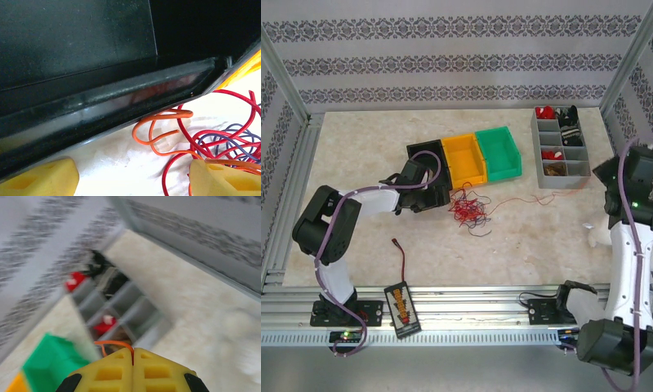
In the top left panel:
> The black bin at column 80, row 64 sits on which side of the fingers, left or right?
left
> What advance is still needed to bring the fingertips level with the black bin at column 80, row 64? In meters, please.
0.019 m
